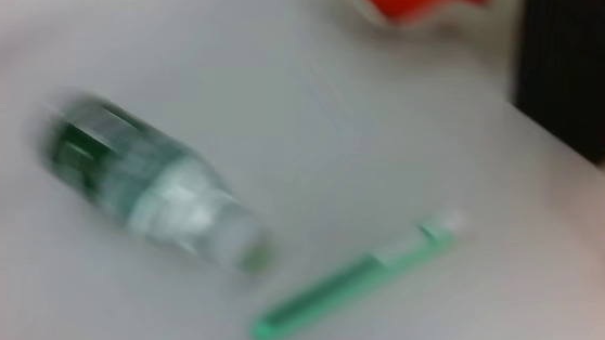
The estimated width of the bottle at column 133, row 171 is fifty-five millimetres.
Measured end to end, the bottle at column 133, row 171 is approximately one hundred forty-four millimetres.
